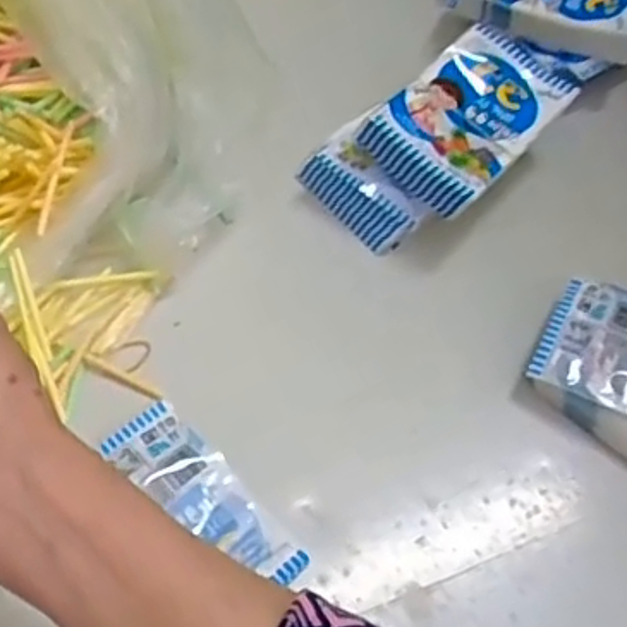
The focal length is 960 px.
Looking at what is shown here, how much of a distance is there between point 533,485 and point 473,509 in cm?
3.3

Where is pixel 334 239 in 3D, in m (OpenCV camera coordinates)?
(0.010, -0.041, 0.541)

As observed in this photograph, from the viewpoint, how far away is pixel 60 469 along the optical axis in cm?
31.2

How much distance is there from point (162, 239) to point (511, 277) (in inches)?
7.42

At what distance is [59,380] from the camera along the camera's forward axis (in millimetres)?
455

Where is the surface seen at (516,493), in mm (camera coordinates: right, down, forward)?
(95, 86, 467)

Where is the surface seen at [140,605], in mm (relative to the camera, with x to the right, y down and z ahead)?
(-56, 94, 303)

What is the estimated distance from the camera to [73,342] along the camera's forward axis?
0.47 m

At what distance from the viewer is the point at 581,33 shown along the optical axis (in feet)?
1.88

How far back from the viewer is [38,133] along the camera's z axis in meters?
0.48

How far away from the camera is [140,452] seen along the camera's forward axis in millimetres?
447

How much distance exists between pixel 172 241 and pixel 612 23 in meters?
0.29

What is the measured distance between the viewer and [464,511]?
46.0 centimetres

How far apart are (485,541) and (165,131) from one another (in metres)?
0.26

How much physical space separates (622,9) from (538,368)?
0.772 ft

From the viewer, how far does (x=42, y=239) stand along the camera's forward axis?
46.6 centimetres

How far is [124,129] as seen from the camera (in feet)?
1.53

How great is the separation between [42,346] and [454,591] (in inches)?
8.83
